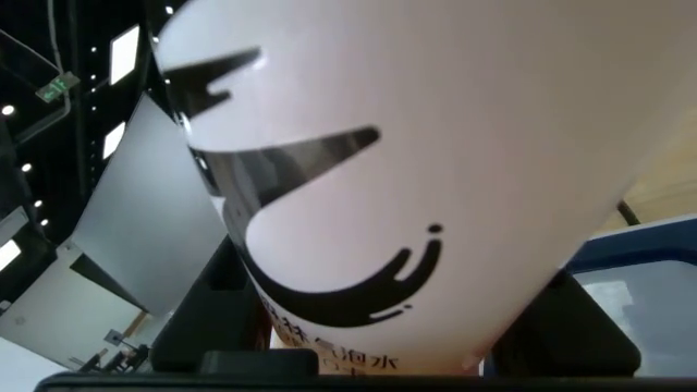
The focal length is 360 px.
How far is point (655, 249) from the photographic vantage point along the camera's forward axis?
22.6 centimetres

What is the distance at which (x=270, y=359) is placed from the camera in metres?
0.064

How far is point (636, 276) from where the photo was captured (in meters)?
0.229
